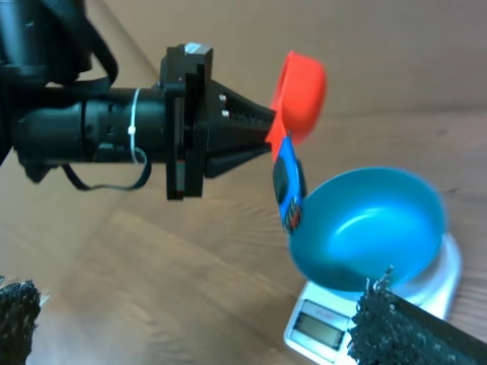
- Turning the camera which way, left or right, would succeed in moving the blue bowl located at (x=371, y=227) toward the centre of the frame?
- Right.
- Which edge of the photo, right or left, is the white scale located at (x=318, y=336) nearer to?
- Right.
